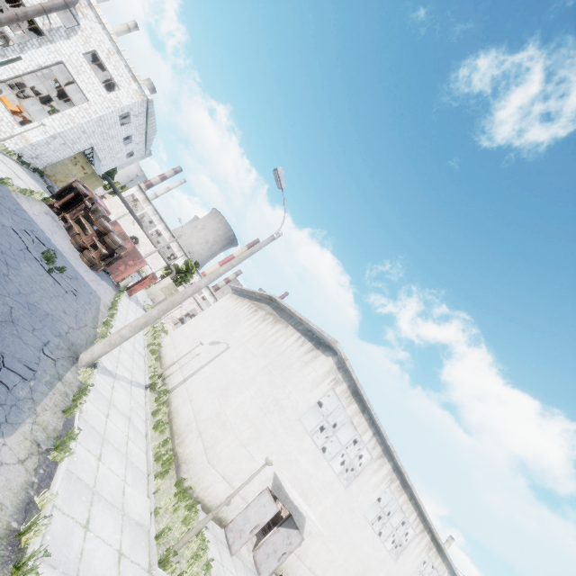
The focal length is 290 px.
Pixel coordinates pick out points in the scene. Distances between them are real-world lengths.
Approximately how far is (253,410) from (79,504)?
22.3 ft

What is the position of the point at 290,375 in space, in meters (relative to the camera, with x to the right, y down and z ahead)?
(0.10, 3.93, 12.89)

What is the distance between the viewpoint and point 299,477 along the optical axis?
42.7ft

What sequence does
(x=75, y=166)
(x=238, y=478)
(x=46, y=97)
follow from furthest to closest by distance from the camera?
1. (x=46, y=97)
2. (x=75, y=166)
3. (x=238, y=478)

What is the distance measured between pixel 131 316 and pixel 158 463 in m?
15.4

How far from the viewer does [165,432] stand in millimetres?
12484

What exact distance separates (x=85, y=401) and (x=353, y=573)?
17.3 m

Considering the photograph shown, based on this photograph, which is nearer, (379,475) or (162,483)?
(162,483)

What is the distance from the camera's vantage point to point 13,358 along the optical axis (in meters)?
7.03

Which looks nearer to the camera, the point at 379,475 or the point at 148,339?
the point at 379,475

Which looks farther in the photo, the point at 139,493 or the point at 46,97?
the point at 46,97

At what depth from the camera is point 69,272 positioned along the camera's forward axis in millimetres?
15516

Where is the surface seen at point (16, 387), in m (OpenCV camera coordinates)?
(-6.16, 2.26, 6.54)

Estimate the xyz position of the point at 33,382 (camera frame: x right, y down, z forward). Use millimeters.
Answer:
(-6328, 2363, 7168)

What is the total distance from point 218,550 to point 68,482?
6.88 m

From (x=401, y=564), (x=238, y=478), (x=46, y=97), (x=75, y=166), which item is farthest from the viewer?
(x=46, y=97)

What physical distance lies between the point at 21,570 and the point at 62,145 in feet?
98.5

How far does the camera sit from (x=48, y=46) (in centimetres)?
2089

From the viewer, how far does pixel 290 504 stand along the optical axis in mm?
13016

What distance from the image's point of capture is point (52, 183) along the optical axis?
29.2 m

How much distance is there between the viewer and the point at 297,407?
12.4m

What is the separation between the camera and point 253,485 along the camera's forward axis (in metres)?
12.0

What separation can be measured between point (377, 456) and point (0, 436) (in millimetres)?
15389
